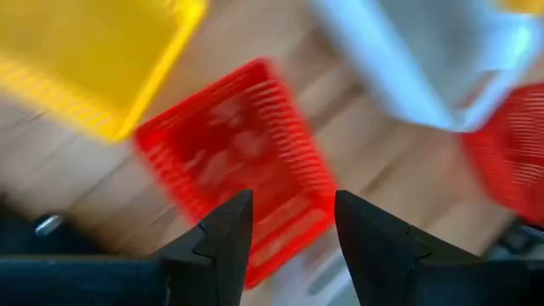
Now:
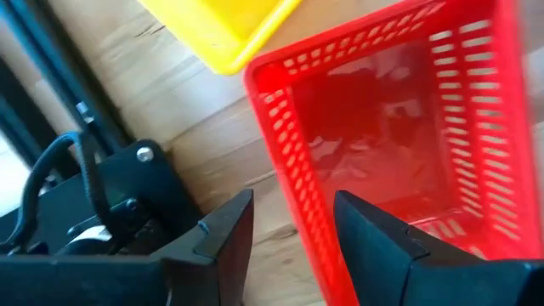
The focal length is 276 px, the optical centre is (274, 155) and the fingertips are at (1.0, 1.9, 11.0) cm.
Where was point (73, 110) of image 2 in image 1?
out of view
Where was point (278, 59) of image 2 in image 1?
[155, 124]
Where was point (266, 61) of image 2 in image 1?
[148, 125]
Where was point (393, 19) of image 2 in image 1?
[224, 85]
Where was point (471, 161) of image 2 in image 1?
[295, 156]
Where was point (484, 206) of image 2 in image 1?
[314, 184]
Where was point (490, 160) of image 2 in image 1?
[305, 153]
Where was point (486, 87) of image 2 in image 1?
[286, 113]
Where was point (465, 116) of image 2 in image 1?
[282, 130]
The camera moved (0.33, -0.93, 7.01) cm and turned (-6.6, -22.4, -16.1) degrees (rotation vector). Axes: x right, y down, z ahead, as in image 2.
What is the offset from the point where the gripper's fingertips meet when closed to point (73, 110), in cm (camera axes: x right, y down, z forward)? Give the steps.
Same point in image 1: out of view, so can't triangulate
Depth by eye ≈ 18.1 cm
Right of the camera = (x − centre x) × depth / focal length = (73 − 274) × 18.1 / 276 = -13.2 cm
Down from the camera = (y − centre y) × depth / focal length = (110 − 155) × 18.1 / 276 = -3.0 cm
Offset = (right, down, depth) − fingertips = (-13.2, -3.0, 18.1) − (1.0, 1.9, 11.0) = (-14.2, -4.9, 7.1) cm
Is that point where the fingertips would close? no
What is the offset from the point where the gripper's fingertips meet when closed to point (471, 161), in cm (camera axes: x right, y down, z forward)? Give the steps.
Same point in image 1: (295, 156)
Lens distortion: small
With the camera's turn undone = (295, 156) rotated by (6.6, 22.4, 16.1) degrees = (416, 145)
Parallax in x = 416 − 471 = -55 px
Pixels from centre = 416 − 274 = 142 px
Depth = (focal length × move right − pixels from centre × move ahead) / parallax = (276 × 0.33 − 142 × 7.01) / (-55) = (91.08 − 995.42) / (-55) = -904.34 / (-55) = 16.4 cm
Right of the camera ≈ 11.9 cm
Down from the camera ≈ 0.3 cm
Offset = (right, down, depth) − fingertips = (11.9, 0.3, 16.4) − (1.0, 1.9, 11.0) = (10.9, -1.6, 5.4) cm
Is that point where the fingertips would close? no
